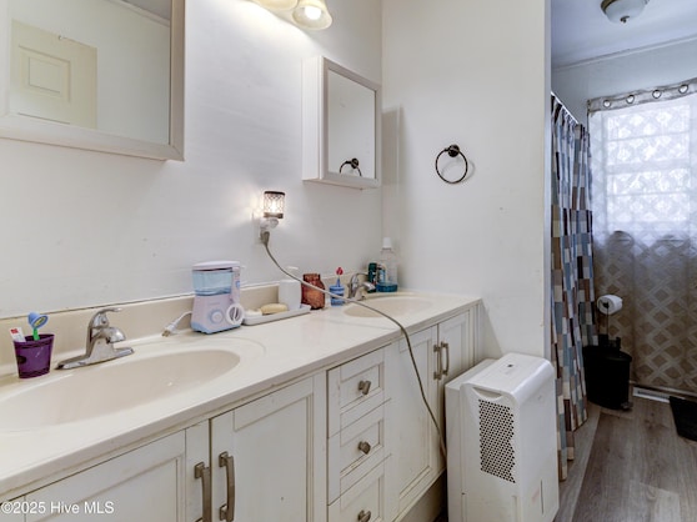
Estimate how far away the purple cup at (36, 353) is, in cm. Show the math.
Opposite edges: (30, 335), (30, 378)
True size parallel to the image plane: about 9.3 cm
Size in the image = 378 - 335 = 43 px
Focal length: about 370 px
Distance = focal length * true size / size in the image = 370 * 9.3 / 43 = 80.0 cm
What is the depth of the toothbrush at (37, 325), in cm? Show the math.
Opposite edges: (35, 312), (35, 340)
True size parallel to the image plane: about 6.4 cm
Size in the image = 340 - 312 = 28 px
Distance = focal length * true size / size in the image = 370 * 6.4 / 28 = 84.6 cm
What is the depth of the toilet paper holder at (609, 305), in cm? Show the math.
Opposite edges: (596, 305), (622, 305)
True size parallel to the image plane: about 18.7 cm
Size in the image = 622 - 596 = 26 px
Distance = focal length * true size / size in the image = 370 * 18.7 / 26 = 266.1 cm
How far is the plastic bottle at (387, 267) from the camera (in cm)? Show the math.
Opposite edges: (387, 237), (387, 291)
True size parallel to the image plane: about 28.4 cm
Size in the image = 291 - 237 = 54 px
Distance = focal length * true size / size in the image = 370 * 28.4 / 54 = 194.6 cm
